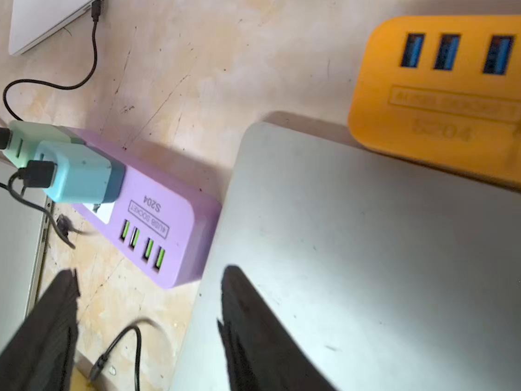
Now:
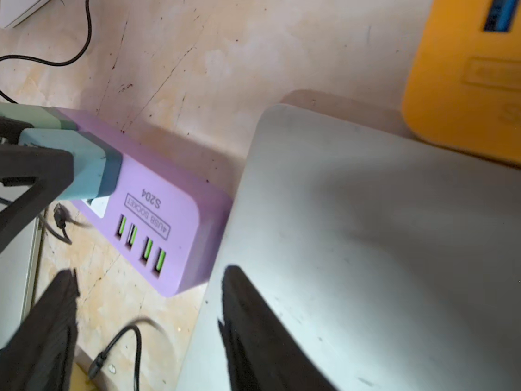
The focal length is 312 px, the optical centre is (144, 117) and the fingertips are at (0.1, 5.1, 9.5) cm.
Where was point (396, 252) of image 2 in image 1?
[351, 239]
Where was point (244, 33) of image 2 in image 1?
[230, 63]
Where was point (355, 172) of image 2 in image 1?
[318, 176]
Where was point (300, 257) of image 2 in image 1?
[278, 248]
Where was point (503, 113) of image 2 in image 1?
[414, 126]
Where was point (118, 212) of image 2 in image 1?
[122, 218]
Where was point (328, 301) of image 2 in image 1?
[300, 283]
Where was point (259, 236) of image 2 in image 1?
[244, 233]
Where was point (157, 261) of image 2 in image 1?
[156, 258]
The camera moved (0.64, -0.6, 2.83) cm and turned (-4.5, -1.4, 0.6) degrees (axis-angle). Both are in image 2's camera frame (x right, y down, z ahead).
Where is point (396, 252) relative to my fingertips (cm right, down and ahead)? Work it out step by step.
In image 1: (351, 239)
Lens distortion: small
With the camera's turn undone = (351, 239) rotated by (4.5, 1.4, -0.6) degrees = (358, 211)
Shift in y = 211 - 252 = -41 px
Pixels from centre = 211 - 117 = 94 px
Depth = (focal length * move down - pixels from centre * move ahead) / shift = (312 * (-0.6) - 94 * 2.83) / (-41) = (-187.2 - 266.02) / (-41) = -453.22 / (-41) = 11.1 cm
Right of the camera ~ 9.0 cm
Down from the camera ~ 4.5 cm
Offset = (right, down, depth) - fingertips = (9.0, 4.5, 11.1) - (0.1, 5.1, 9.5) = (8.9, -0.6, 1.6) cm
Would the fingertips close on that exact spot? no
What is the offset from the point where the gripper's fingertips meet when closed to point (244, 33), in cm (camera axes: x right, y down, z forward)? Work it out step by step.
In image 1: (230, 63)
Lens distortion: small
With the camera's turn undone = (230, 63) rotated by (4.5, 1.4, -0.6) degrees = (239, 36)
Shift in x = 239 - 244 = -5 px, too small to triangulate
Depth ~ 16.9 cm
Right of the camera ~ 5.4 cm
Down from the camera ~ -4.3 cm
Offset = (right, down, depth) - fingertips = (5.4, -4.3, 16.9) - (0.1, 5.1, 9.5) = (5.3, -9.4, 7.4) cm
Would the fingertips close on that exact spot? no
